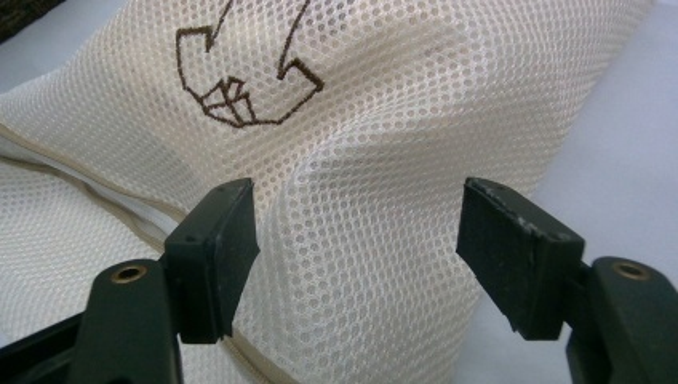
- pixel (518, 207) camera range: 8 cm.
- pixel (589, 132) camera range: 17 cm.
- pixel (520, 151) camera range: 14 cm.
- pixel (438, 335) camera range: 13 cm.
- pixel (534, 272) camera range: 7 cm.
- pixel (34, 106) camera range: 17 cm.
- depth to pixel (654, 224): 14 cm.
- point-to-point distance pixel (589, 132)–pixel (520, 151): 6 cm.
